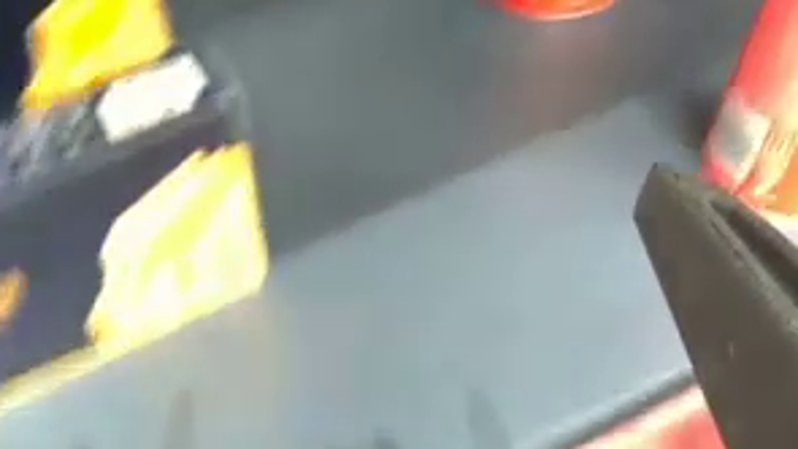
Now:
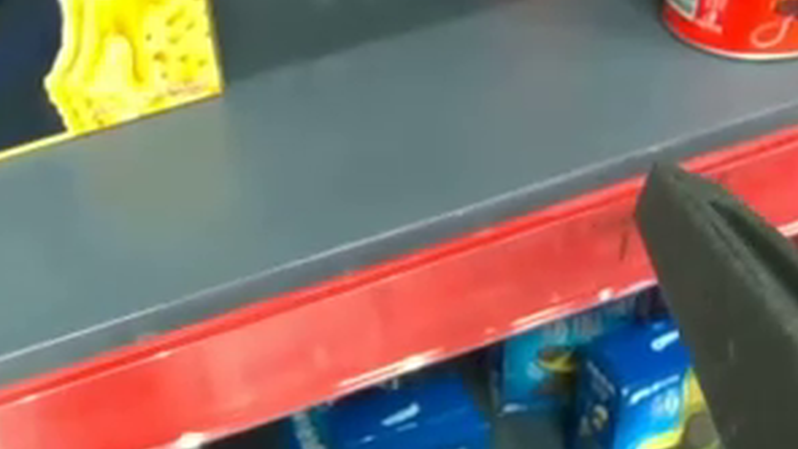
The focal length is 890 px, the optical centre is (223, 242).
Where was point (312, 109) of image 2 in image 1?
[364, 301]
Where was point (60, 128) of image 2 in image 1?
[108, 346]
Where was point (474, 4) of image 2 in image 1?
[507, 140]
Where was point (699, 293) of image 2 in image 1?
on the gripper
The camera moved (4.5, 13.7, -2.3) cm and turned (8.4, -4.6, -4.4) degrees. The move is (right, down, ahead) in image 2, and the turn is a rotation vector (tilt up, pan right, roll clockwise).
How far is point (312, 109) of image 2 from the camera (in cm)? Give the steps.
Match in image 1: (364, 301)
Lens distortion: small
With the camera's turn undone = (364, 301) rotated by (-8.4, 4.6, 4.4) degrees = (432, 450)
Disparity in y = 450 - 109 = 341 px
Pixels from centre = 450 - 242 = 208 px
Depth = (focal length × move down - pixels from centre × move ahead) / disparity = (890 × 13.7 - 208 × (-2.3)) / 341 = (12193 - (-478.4)) / 341 = 12671.4 / 341 = 37.2 cm
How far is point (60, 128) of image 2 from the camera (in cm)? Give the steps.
Match in image 1: (108, 346)
Lens distortion: small
With the camera's turn undone = (108, 346) rotated by (-8.4, 4.6, 4.4) degrees = (165, 473)
Disparity in y = 473 - 128 = 345 px
Pixels from centre = 473 - 242 = 231 px
Depth = (focal length × move down - pixels from centre × move ahead) / disparity = (890 × 13.7 - 231 × (-2.3)) / 345 = (12193 - (-531.3)) / 345 = 12724.3 / 345 = 36.9 cm
